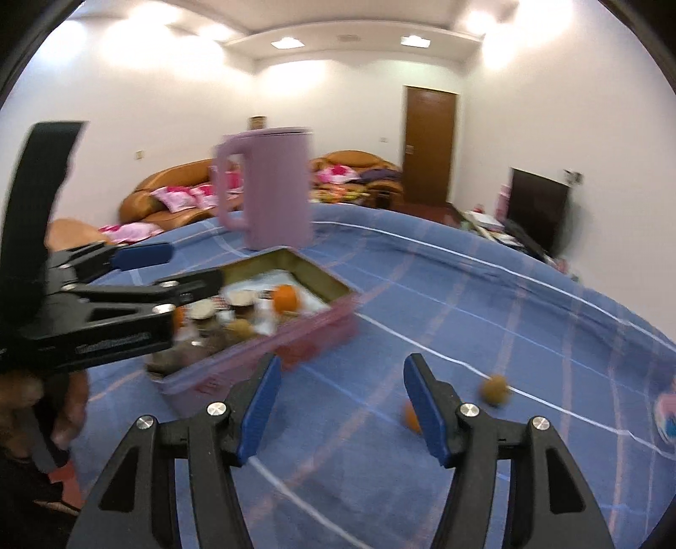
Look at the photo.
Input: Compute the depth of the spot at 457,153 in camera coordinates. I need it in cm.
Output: ~353.1 cm
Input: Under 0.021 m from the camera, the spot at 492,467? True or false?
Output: false
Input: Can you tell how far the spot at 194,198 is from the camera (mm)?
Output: ~2057 mm
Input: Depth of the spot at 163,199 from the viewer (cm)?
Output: ~183.1 cm
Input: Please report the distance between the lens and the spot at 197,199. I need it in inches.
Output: ~81.7 in
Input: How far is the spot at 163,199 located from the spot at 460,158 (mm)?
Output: ~4090 mm
